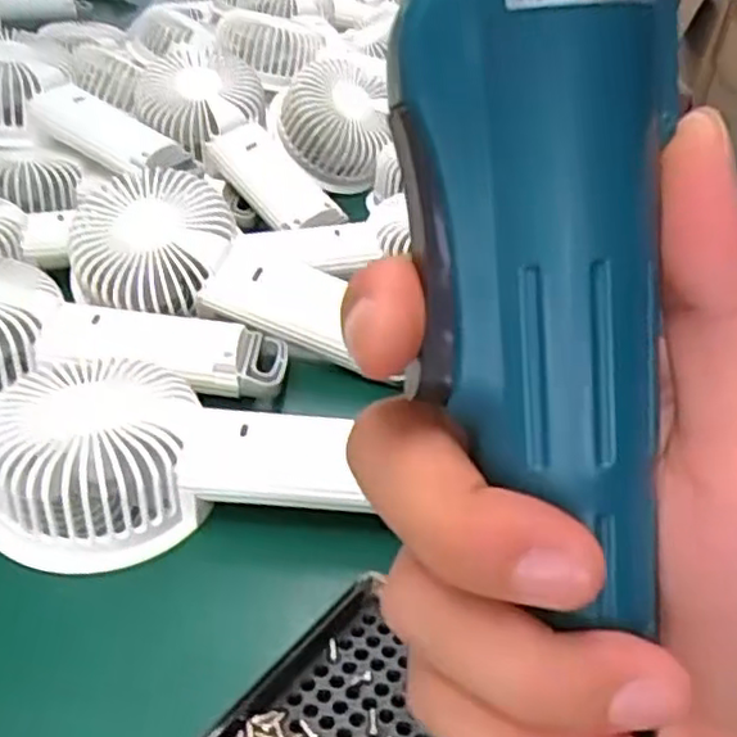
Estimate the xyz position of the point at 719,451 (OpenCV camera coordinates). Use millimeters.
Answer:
(60, 14, 139)

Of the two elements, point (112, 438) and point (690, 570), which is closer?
point (690, 570)

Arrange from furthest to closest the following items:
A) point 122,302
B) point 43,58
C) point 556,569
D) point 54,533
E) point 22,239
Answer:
point 43,58
point 22,239
point 122,302
point 54,533
point 556,569

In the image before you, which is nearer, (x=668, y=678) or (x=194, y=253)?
(x=668, y=678)

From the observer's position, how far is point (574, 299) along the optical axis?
0.129 m

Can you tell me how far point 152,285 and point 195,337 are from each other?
0.117 ft

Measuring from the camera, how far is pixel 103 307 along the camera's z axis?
1.209ft

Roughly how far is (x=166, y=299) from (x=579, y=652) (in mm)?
289

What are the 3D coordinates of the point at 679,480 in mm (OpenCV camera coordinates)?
(55, 20, 144)

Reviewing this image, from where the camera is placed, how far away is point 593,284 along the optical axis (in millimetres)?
128

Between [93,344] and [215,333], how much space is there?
5.3 cm

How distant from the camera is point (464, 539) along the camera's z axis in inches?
5.11

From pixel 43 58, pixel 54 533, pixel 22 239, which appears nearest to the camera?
pixel 54 533

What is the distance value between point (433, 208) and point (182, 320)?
0.261 metres

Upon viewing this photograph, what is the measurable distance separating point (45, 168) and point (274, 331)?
0.635 feet

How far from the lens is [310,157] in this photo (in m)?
0.534

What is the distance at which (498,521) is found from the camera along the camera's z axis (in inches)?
5.13

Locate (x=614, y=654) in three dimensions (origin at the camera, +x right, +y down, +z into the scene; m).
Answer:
(0.041, 0.048, 0.135)

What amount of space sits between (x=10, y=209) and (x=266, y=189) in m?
0.140

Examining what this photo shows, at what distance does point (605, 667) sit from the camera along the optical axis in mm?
133

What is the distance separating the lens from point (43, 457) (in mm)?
278

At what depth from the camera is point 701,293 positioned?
0.134 meters

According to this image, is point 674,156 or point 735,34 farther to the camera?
point 735,34
